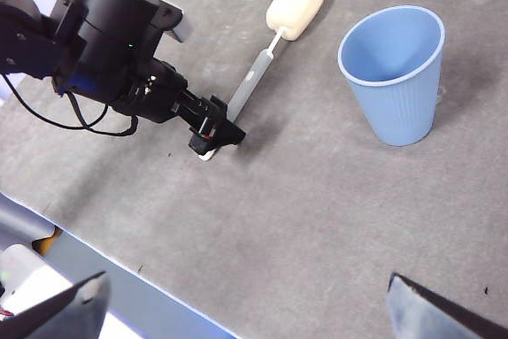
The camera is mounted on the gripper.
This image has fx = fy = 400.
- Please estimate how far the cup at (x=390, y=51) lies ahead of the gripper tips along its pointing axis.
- 25.8 cm
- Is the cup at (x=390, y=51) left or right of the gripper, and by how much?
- 12.2 cm right
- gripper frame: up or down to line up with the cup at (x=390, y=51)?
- up
